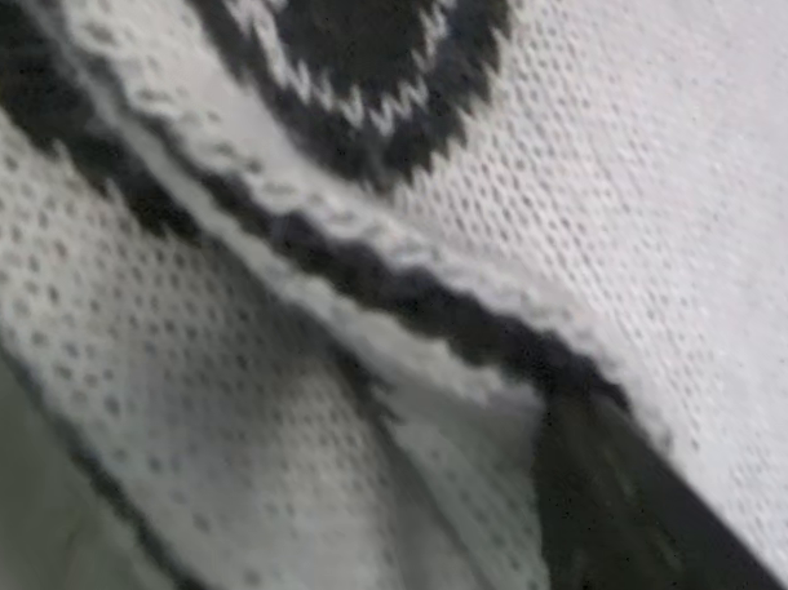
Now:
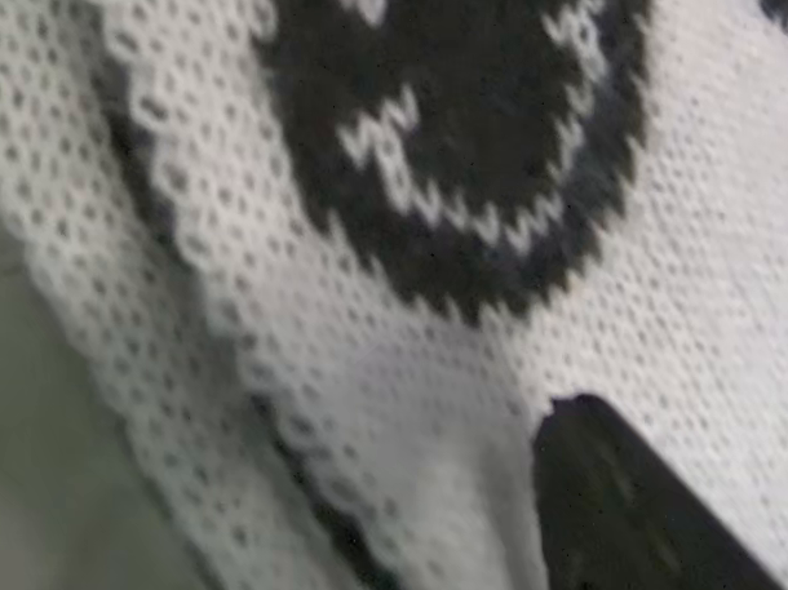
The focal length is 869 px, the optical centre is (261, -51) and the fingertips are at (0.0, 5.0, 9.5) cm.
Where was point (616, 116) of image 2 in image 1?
[480, 6]
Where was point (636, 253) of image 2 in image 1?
[501, 137]
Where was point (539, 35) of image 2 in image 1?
out of view
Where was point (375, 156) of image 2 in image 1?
[254, 28]
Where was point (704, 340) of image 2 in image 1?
[570, 217]
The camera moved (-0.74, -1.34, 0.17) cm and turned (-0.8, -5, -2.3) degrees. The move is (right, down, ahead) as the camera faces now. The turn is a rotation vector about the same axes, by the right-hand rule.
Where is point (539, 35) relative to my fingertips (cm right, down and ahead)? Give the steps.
Same point in image 1: out of view, so can't triangulate
Estimated depth: about 11.5 cm
Right of the camera = (x - centre x) * depth / focal length = (539 - 261) * 11.5 / 869 = 3.7 cm
Down from the camera = (y - centre y) * depth / focal length = (35 - (-51)) * 11.5 / 869 = 1.1 cm
Offset = (right, down, depth) - fingertips = (3.7, 1.1, 11.5) - (0.0, 5.0, 9.5) = (3.7, -3.9, 2.0) cm
If I closed now, would that point be between the fingertips? no
